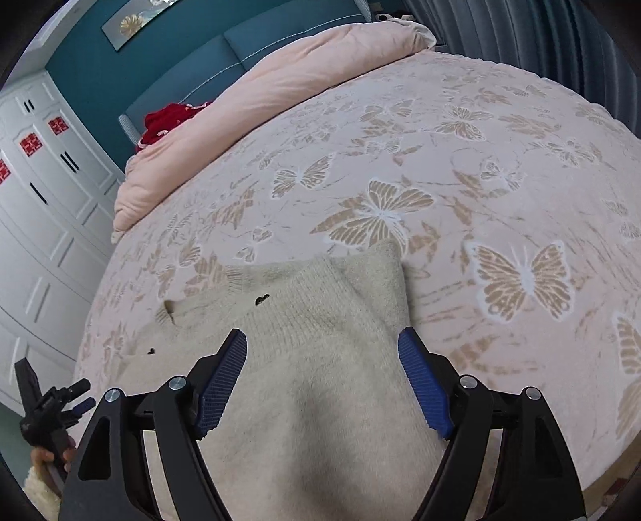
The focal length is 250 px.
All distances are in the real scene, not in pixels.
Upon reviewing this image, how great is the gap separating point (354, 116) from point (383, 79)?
35.1 cm

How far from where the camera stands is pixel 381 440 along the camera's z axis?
5.04 inches

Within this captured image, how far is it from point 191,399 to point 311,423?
0.372 ft

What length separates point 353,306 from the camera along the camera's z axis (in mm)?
187

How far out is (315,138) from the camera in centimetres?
49.9

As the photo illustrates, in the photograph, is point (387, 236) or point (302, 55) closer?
point (387, 236)

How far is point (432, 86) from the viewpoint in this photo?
0.48 m

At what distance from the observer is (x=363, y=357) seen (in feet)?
0.54

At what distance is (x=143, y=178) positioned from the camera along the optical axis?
0.79m

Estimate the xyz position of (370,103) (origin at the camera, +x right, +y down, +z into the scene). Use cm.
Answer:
(12.5, -43.0, 53.1)

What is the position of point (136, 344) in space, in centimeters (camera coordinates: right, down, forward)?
(-32.4, 13.1, 33.2)

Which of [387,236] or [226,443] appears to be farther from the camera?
[387,236]

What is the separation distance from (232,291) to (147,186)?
0.85 meters

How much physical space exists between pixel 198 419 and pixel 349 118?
610 mm

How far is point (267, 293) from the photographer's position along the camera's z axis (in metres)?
0.26

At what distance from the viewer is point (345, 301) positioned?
19.2cm

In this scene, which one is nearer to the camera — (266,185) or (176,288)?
(176,288)
